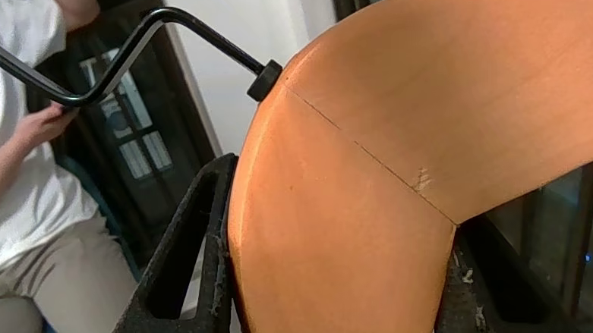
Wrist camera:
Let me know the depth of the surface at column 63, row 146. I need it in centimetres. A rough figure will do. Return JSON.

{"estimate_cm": 130}

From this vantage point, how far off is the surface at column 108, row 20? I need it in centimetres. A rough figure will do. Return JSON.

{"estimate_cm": 127}

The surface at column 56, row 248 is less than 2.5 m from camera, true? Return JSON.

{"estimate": true}

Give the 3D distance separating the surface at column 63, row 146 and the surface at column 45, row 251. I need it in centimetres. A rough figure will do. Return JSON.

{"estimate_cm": 33}

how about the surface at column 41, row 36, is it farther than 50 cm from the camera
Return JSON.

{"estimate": true}

